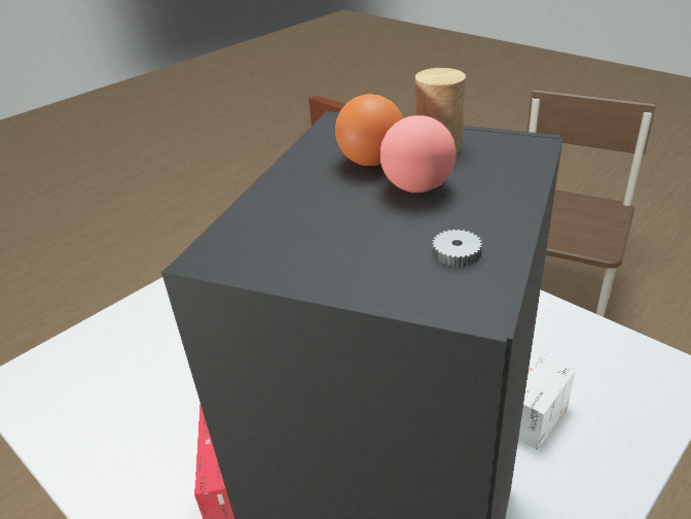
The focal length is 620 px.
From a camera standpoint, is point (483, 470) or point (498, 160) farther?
point (498, 160)

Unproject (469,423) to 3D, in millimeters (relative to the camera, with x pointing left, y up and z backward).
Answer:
(-91, -120, -454)

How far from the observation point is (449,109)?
58.8cm

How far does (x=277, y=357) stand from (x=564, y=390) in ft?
2.311

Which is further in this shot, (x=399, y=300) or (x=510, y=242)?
(x=510, y=242)

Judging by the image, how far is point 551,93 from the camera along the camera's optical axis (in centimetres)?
219.7

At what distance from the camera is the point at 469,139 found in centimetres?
64.3

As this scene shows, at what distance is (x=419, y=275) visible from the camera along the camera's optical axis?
0.461 m

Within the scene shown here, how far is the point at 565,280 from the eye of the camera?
2674 mm

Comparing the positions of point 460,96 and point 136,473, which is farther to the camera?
point 136,473

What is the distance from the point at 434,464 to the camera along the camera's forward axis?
497 millimetres

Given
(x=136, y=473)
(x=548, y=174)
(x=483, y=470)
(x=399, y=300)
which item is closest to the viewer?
(x=399, y=300)

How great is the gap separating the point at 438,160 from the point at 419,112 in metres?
0.103

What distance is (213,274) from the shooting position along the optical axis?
479 millimetres

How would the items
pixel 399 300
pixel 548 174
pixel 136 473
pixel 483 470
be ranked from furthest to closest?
1. pixel 136 473
2. pixel 548 174
3. pixel 483 470
4. pixel 399 300

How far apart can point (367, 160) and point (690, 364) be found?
915mm

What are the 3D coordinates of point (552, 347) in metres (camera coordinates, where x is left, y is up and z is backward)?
(-0.414, -0.176, -1.229)

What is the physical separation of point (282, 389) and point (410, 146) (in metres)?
0.226

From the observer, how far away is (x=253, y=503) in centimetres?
64.2

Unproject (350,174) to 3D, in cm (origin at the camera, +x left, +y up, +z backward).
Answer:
(-0.5, 8.1, -59.6)

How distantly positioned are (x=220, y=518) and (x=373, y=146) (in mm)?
538

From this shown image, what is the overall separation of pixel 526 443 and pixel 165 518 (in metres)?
0.599

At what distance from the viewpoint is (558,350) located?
122.1cm
